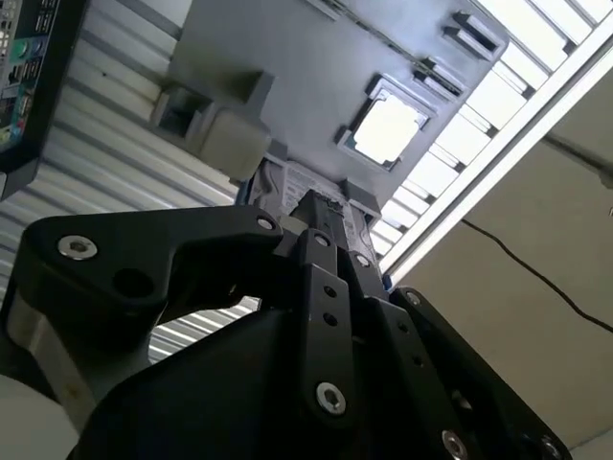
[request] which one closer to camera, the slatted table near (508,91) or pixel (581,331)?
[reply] The slatted table near (508,91).
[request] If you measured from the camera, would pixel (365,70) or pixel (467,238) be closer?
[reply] Pixel (365,70).
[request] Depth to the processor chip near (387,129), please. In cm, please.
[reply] 30.2 cm.
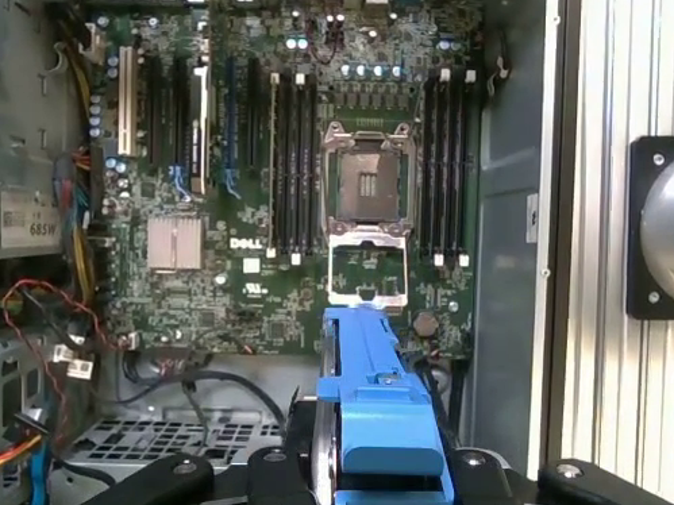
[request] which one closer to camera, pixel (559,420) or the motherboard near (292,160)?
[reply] Pixel (559,420).
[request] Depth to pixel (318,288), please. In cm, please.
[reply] 45.0 cm.
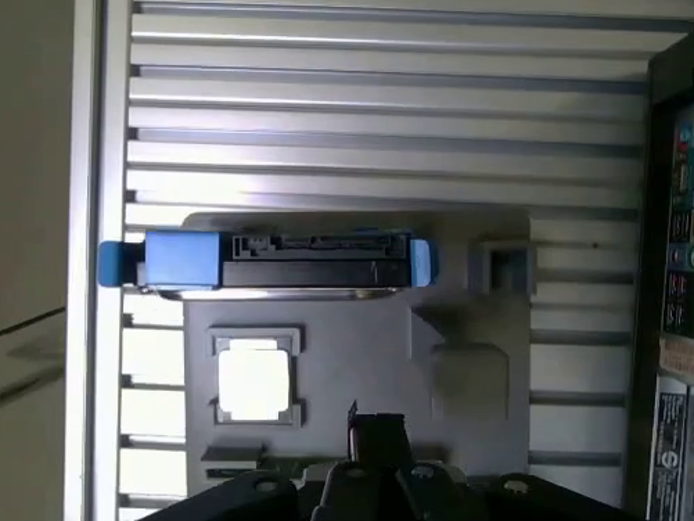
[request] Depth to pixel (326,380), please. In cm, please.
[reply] 33.8 cm.
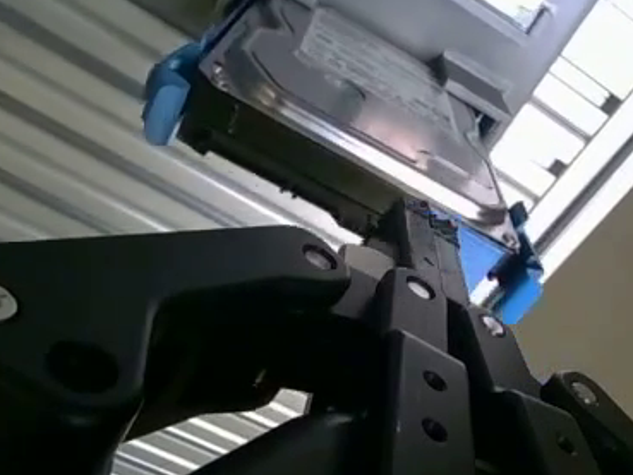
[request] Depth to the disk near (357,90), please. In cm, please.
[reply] 20.4 cm.
